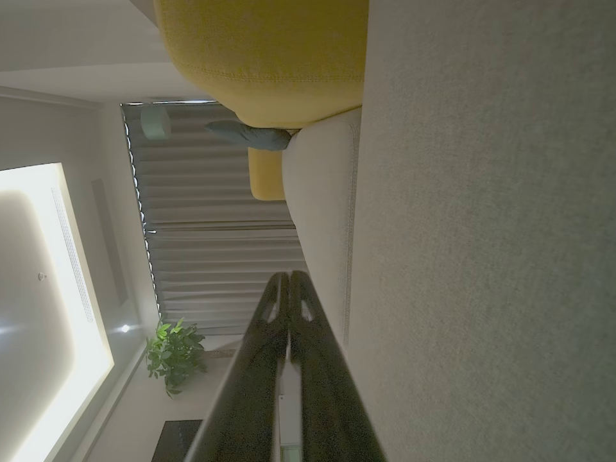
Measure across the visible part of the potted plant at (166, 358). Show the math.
True size ≈ 68.7 cm
Endpoints: (148, 374), (197, 334)
Apparent size = √((197 − 148)² + (374 − 334)²) = 63 px
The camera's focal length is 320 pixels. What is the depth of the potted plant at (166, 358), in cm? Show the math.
Depth = focal length × true size / apparent size = 320 × 68.7 / 63 = 349.0 cm
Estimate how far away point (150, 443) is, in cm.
289.4
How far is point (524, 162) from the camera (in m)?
0.139
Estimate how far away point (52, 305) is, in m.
2.715
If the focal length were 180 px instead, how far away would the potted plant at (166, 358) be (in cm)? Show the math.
Depth = focal length × true size / apparent size = 180 × 68.7 / 63 = 196.3 cm
